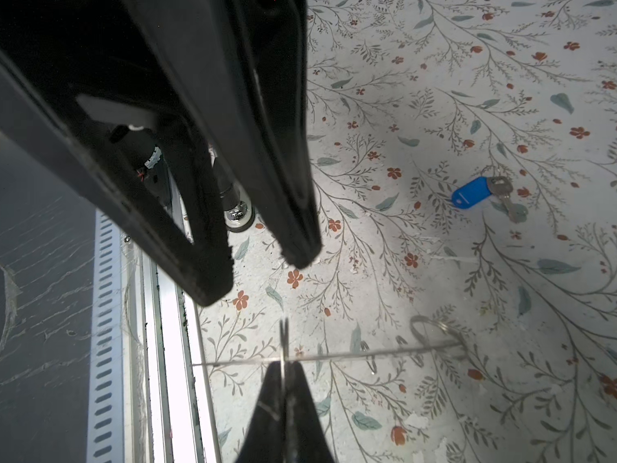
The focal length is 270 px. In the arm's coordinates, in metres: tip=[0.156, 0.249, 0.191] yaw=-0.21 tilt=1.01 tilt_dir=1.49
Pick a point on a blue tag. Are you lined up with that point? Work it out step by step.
Blue tag: at (469, 192)
Spot straight below the gripper: (322, 385)
Error right in the image ≈ 0.174 m
Error up in the image ≈ 0.171 m
Image right, in the arm's axes = (cos(yaw), sin(yaw)) = (cos(-0.21), sin(-0.21)) = (0.978, -0.208)
Image up, in the arm's axes = (-sin(yaw), cos(yaw)) = (0.208, 0.978)
Move = error right · image right + error up · image up = 0.174 · (0.978, -0.208) + 0.171 · (0.208, 0.978) = (0.206, 0.131) m
Goal = tip + move = (0.156, 0.249) + (0.206, 0.131) = (0.362, 0.380) m
Distance to move = √(0.206² + 0.131²) = 0.244 m
Lined up (within 0.02 m)? 0.244 ≥ 0.02, so no
